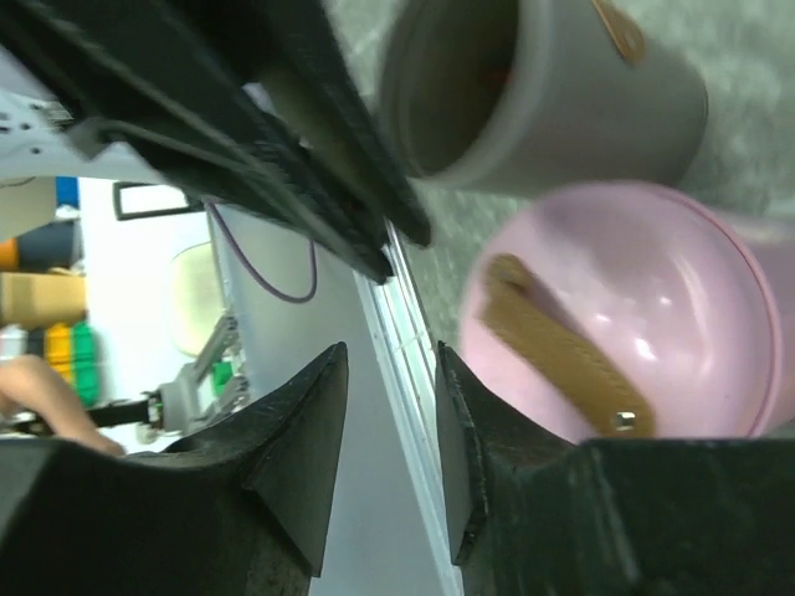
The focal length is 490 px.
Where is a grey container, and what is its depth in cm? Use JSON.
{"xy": [584, 111], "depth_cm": 20.4}
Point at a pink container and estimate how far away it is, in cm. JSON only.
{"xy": [680, 288], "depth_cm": 13.2}
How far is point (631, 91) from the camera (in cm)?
22.1
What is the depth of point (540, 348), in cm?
15.9
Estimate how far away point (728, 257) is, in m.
0.132
